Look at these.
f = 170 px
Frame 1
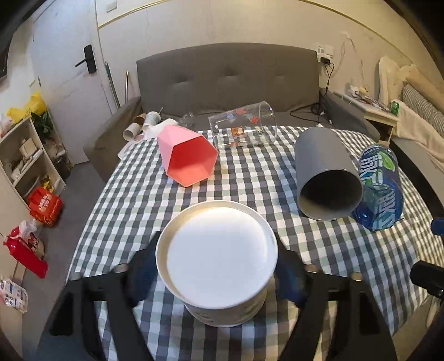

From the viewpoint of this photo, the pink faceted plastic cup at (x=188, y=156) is 196 mm away.
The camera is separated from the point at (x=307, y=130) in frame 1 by 183 mm.
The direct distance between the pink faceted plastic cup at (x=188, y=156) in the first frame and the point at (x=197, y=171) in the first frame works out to 25 mm.
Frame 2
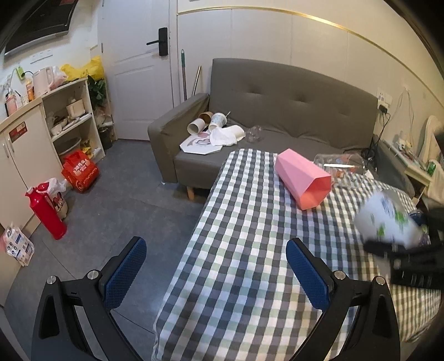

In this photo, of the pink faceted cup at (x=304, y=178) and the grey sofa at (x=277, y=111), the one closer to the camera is the pink faceted cup.
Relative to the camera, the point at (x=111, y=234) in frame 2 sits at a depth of 790 mm.
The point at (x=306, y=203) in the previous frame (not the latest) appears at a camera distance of 167 mm.
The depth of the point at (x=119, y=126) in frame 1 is 767 mm.
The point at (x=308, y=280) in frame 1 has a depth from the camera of 66 mm.
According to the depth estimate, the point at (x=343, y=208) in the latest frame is 239 mm from the camera.
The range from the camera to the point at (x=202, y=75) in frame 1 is 830 mm.
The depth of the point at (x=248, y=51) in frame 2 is 818 mm.
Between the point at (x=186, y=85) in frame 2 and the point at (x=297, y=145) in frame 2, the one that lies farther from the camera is the point at (x=186, y=85) in frame 2.
